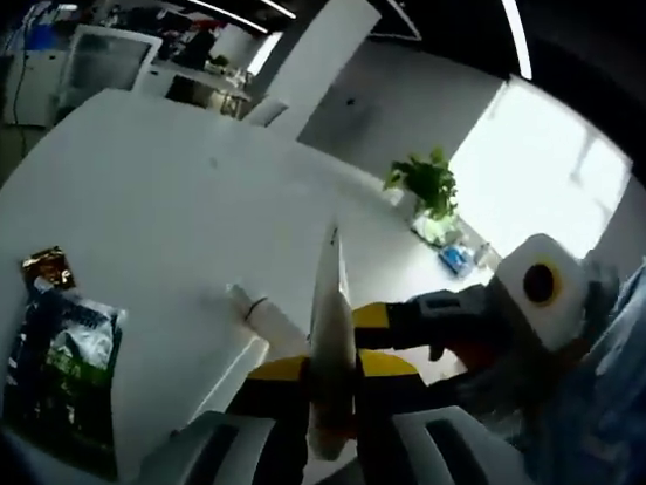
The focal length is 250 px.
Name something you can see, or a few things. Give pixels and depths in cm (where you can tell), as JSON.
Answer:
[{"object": "small white tube", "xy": [252, 307], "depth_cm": 25.2}, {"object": "white table", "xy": [152, 193], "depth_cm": 32.3}, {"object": "potted plant", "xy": [427, 182], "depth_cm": 106.2}, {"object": "green snack packet", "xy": [64, 369]}, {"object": "gold wrapper", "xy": [47, 266]}]

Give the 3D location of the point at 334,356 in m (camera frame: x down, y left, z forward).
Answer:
(0.045, -0.004, 0.091)

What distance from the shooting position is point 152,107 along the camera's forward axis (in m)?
0.61

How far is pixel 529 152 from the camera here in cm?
174.3

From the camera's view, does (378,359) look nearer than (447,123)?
Yes

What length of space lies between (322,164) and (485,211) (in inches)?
76.18

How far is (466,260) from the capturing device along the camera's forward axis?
2.893 ft

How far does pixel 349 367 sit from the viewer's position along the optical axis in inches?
3.61

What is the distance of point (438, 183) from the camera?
1052mm

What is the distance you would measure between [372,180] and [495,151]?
1.67 metres

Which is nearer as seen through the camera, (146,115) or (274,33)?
(146,115)

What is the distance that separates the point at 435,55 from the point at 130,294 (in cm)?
377.7

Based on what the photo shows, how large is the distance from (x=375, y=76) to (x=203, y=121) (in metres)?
3.24

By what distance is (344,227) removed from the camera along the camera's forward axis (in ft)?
2.06

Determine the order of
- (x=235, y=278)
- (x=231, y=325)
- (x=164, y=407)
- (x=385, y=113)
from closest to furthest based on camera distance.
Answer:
(x=164, y=407) < (x=231, y=325) < (x=235, y=278) < (x=385, y=113)

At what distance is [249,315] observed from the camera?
9.94 inches

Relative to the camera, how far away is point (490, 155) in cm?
205.7

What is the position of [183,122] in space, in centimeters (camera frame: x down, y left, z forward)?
(-37.9, 45.0, 63.6)
